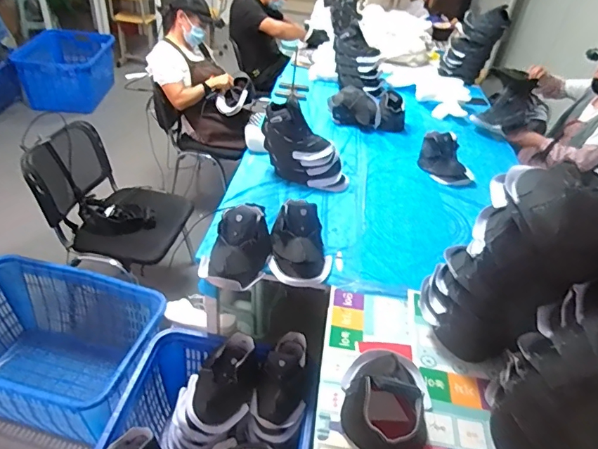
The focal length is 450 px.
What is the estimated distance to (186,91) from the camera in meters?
2.425

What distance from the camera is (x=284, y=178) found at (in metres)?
1.770

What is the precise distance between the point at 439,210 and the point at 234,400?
1.008 metres

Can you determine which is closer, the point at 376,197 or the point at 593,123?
the point at 376,197

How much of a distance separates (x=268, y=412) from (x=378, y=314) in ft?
1.497

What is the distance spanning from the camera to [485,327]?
1.029 m

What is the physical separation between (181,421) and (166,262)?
0.821 m

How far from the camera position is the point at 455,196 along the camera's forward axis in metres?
1.816

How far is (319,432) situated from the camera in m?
0.970

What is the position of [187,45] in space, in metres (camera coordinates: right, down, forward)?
(-0.637, -1.022, 2.634)

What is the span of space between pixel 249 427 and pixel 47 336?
111.9cm

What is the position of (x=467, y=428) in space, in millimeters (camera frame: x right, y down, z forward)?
(381, 460, 993)

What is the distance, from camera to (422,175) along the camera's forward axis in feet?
6.419

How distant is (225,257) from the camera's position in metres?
1.285

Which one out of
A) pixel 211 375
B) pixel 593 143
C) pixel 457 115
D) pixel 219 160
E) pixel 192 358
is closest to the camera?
pixel 211 375

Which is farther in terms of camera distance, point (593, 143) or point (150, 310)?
point (593, 143)

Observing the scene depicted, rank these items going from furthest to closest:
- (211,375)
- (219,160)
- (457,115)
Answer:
(219,160)
(457,115)
(211,375)

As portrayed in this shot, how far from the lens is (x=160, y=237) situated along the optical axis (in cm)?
197.1

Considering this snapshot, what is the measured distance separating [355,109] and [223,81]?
81.4 centimetres

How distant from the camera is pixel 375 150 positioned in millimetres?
2041

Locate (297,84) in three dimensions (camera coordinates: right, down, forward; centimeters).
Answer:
(-0.9, -78.2, 257.3)

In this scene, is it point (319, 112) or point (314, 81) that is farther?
point (314, 81)

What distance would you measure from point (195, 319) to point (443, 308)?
1.022 metres
